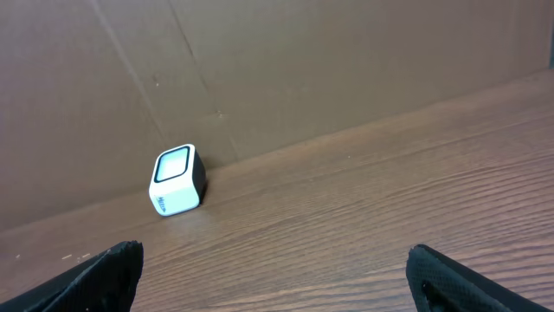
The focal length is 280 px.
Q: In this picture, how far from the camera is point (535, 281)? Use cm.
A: 23.5 cm
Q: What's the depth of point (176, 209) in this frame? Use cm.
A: 53.2 cm
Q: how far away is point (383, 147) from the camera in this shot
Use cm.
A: 50.1 cm
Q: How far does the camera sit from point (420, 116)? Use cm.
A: 56.3 cm
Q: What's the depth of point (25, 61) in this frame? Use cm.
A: 59.2 cm
